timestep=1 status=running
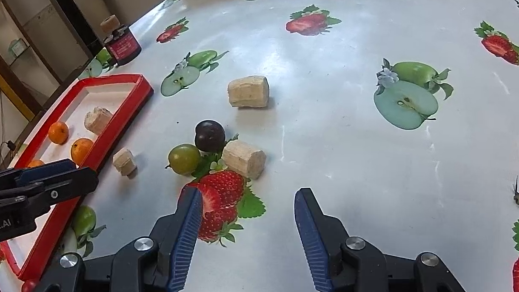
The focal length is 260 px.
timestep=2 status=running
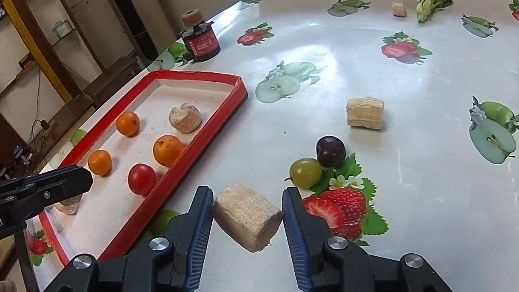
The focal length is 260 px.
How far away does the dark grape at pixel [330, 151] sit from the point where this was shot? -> Around 8.4 inches.
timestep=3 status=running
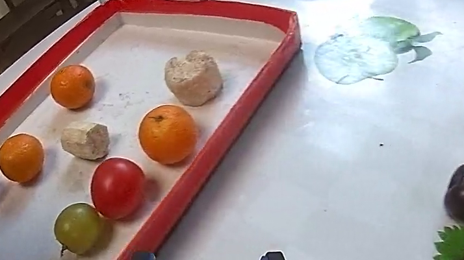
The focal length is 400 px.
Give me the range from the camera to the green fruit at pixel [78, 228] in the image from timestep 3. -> Around 8.1 inches.
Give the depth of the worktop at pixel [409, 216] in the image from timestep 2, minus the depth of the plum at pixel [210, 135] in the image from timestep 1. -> -2.2 inches.
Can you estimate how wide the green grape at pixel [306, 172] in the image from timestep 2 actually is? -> Around 1.1 inches.
